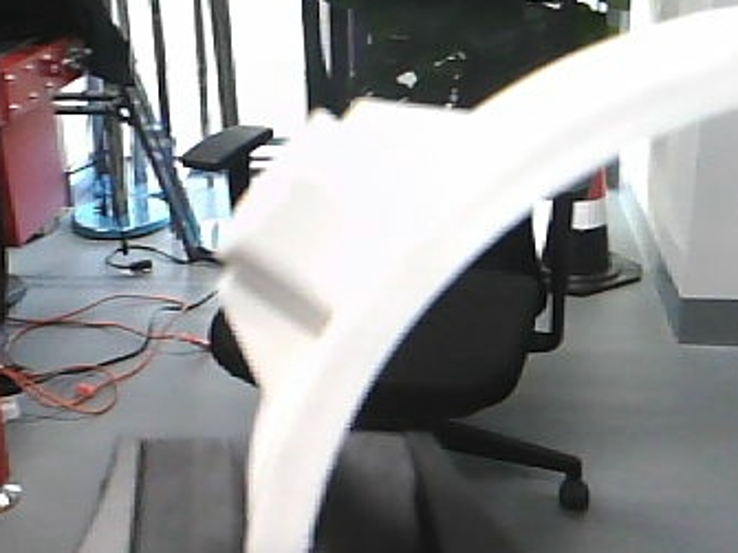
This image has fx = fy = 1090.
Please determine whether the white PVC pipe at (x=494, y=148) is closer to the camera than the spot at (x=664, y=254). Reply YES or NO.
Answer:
YES
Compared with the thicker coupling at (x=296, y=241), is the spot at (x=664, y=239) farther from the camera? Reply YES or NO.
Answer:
YES
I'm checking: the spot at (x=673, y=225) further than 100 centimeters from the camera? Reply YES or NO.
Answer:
YES
